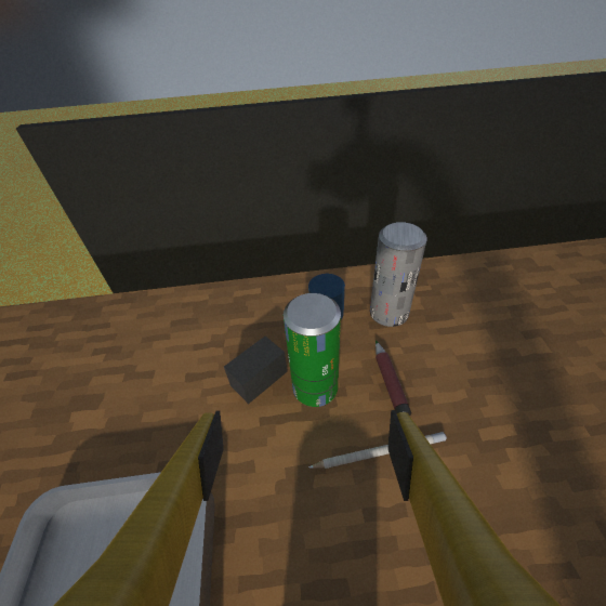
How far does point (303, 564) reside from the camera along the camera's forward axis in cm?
30.4

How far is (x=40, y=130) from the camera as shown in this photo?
2.142 ft

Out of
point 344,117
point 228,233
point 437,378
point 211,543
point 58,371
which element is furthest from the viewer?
point 228,233

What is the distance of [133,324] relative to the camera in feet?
1.673

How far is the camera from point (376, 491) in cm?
34.1

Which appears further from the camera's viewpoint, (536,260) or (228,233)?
(228,233)

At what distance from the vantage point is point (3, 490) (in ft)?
1.177

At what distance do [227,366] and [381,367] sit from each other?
179 millimetres

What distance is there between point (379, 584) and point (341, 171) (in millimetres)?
706

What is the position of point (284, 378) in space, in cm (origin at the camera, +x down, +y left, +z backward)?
(9.1, 2.3, -43.5)

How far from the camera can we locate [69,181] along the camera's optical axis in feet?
2.372

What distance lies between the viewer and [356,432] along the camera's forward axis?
38.3 cm

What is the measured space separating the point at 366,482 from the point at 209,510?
14.8 cm

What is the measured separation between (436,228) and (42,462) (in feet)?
2.919

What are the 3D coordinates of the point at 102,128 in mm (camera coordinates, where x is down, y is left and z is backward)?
(-323, 371, -662)

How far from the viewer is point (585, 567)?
0.293 metres

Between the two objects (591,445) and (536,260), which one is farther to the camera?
(536,260)
